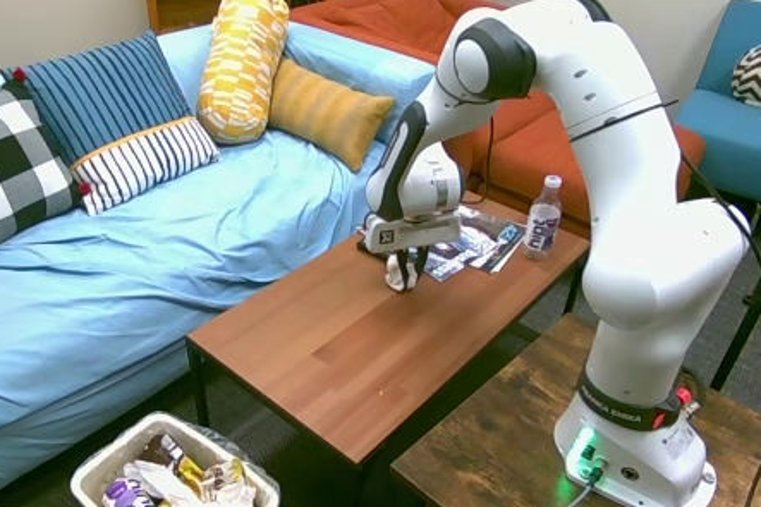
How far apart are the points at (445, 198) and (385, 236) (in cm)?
19.3
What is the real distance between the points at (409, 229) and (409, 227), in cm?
0.4
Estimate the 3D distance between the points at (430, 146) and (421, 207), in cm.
14.4
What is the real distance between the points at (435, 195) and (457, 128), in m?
0.171
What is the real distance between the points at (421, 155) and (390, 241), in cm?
30.7
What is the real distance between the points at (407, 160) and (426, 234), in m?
0.309
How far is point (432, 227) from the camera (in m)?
1.386
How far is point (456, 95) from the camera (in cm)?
102.1
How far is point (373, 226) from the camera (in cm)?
135.3
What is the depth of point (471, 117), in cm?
104.0
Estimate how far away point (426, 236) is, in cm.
139.4
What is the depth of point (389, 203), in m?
1.183
